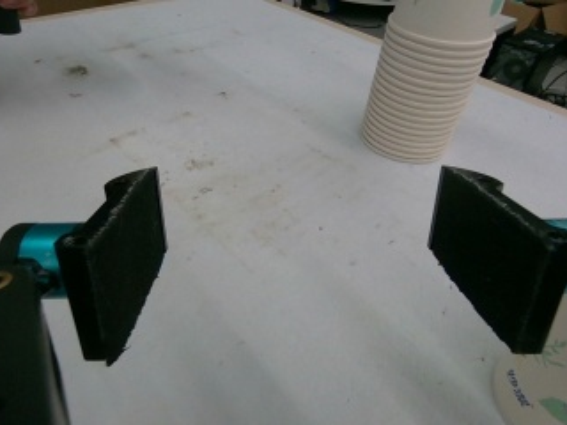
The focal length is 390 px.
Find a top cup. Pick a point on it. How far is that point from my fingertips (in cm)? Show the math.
Where the fingertips would meet: pixel (297, 234), depth ≈ 11.2 cm
Top cup: pixel (456, 22), depth ≈ 23.3 cm
Ahead = object depth - fingertip depth = 23.3 - 11.2 = 12.1 cm
Right of the fingertips ≈ 10.6 cm
Down from the fingertips ≈ -12.2 cm
Straight-line distance = sqrt(ahead^2 + right^2 + down^2) = sqrt(12.1^2 + 10.6^2 + (-12.2)^2) = 20.2 cm
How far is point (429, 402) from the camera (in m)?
0.170
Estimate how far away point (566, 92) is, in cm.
180.7
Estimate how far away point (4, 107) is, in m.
0.334
